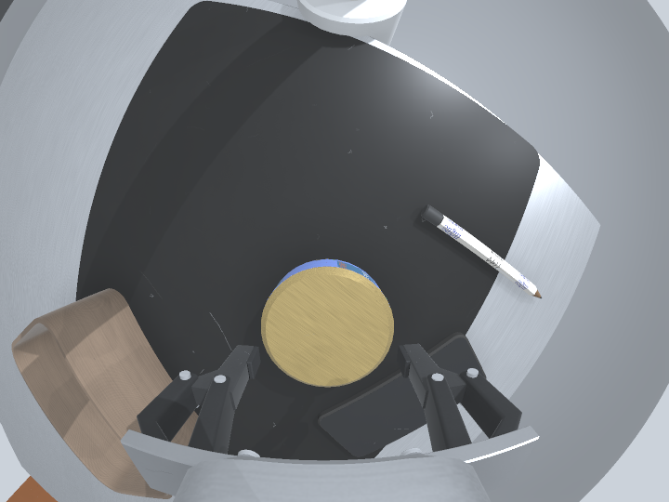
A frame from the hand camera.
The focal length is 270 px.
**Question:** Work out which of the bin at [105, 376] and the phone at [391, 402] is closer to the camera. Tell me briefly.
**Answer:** Pretty sure it's the bin.

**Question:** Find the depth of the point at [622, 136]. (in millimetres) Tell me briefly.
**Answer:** About 828 millimetres.

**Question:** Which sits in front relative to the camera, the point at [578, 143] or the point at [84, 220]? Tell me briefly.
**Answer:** It's the point at [84, 220].

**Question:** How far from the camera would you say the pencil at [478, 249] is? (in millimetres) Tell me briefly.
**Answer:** It's roughly 184 millimetres from the lens.

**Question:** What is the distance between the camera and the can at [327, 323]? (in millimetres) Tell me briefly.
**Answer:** Roughly 162 millimetres from the viewpoint.

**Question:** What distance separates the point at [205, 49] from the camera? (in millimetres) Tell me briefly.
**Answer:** 166 millimetres from the camera.

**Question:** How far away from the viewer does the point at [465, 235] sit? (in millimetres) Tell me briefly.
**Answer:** 182 millimetres or so.

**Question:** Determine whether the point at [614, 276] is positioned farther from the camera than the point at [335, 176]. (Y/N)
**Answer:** Y.

